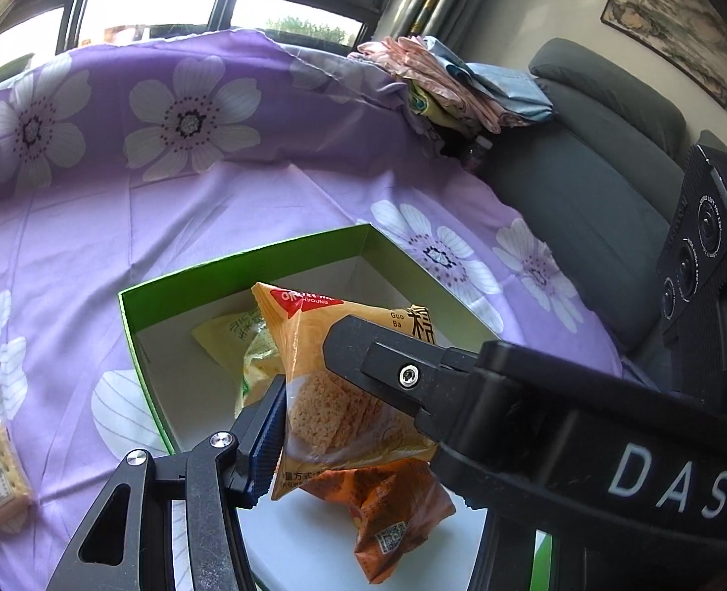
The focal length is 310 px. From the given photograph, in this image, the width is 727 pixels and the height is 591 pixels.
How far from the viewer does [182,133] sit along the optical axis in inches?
14.51

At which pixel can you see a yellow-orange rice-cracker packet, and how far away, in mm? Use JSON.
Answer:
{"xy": [317, 409], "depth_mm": 89}

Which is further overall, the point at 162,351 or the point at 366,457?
the point at 162,351

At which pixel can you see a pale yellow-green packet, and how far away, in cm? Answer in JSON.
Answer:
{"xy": [237, 340], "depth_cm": 18.5}

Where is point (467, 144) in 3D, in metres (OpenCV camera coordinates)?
(0.245, -0.357, 0.631)

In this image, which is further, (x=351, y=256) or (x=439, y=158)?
(x=439, y=158)

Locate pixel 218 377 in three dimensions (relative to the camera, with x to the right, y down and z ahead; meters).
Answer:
(-0.098, 0.055, 0.185)

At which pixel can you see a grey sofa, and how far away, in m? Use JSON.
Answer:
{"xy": [588, 201], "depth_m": 0.528}

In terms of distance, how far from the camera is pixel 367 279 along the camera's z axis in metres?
0.271

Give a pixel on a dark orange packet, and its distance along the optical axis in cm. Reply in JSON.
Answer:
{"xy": [395, 518], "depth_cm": 11.7}

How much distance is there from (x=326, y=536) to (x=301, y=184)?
0.398 metres

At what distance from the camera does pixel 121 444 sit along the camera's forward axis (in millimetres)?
127

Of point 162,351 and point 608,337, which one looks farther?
point 608,337

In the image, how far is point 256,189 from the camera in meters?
0.360

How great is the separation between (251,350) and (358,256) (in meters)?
0.130

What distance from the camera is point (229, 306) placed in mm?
198

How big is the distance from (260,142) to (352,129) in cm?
15.8

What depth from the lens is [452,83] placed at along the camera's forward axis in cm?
52.9

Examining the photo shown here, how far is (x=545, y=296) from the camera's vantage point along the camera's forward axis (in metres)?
0.481

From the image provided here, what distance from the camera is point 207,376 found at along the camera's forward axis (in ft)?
0.598

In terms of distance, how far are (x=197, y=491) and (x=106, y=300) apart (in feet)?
0.732
